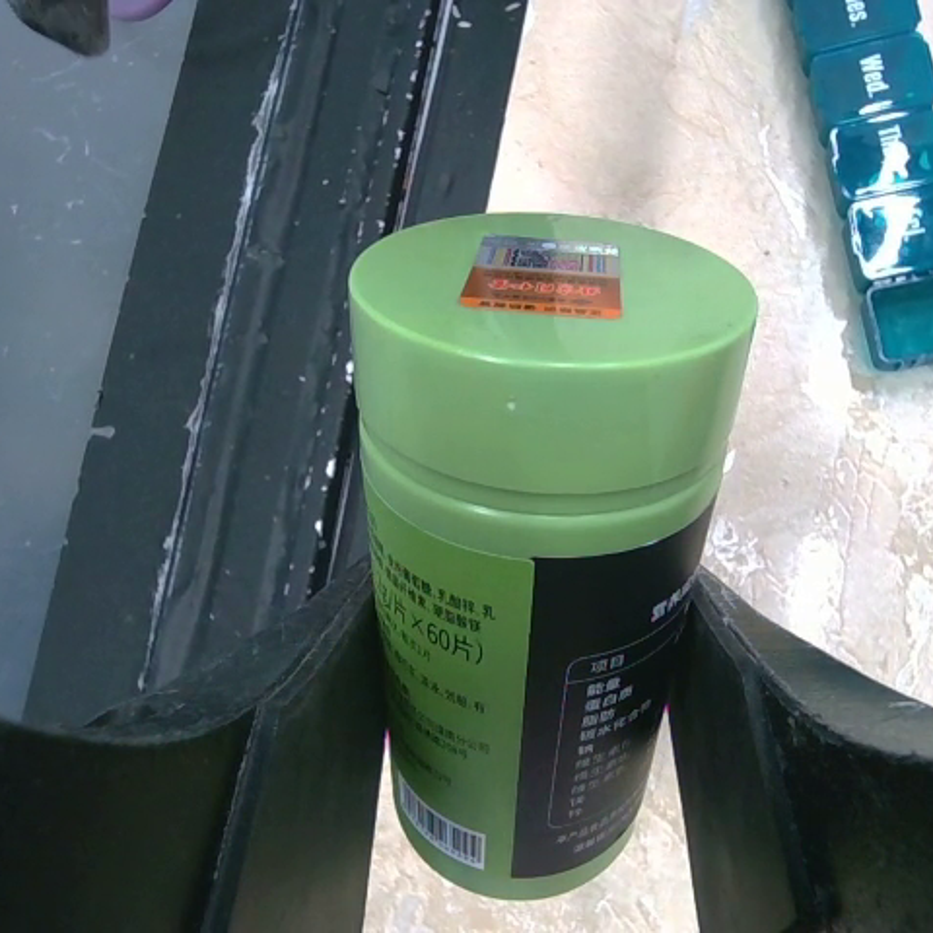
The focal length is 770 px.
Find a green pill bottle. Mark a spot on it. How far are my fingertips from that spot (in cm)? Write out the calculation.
Where the fingertips would meet: at (531, 570), depth ~ 14.9 cm
Green pill bottle: at (551, 360), depth ~ 7.5 cm
Forward = object depth - fingertip depth = 7.5 - 14.9 = -7.4 cm
Right of the fingertips ~ 0.3 cm
Down from the fingertips ~ -2.9 cm
Straight-line distance = sqrt(forward**2 + right**2 + down**2) = sqrt((-7.4)**2 + 0.3**2 + (-2.9)**2) = 8.0 cm
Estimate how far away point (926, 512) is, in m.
0.265
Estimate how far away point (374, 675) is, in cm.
11.9
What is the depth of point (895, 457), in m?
0.269
